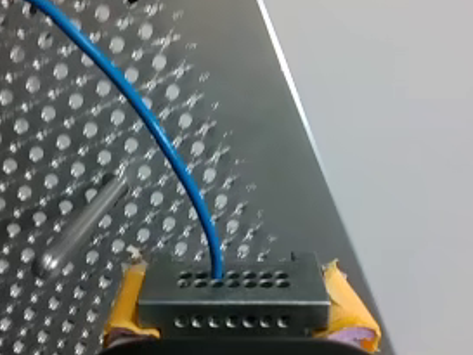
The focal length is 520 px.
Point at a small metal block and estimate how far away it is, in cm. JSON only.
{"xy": [265, 302], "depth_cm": 10.9}
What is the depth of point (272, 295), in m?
0.11
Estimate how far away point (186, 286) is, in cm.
11.5
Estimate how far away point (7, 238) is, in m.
0.37
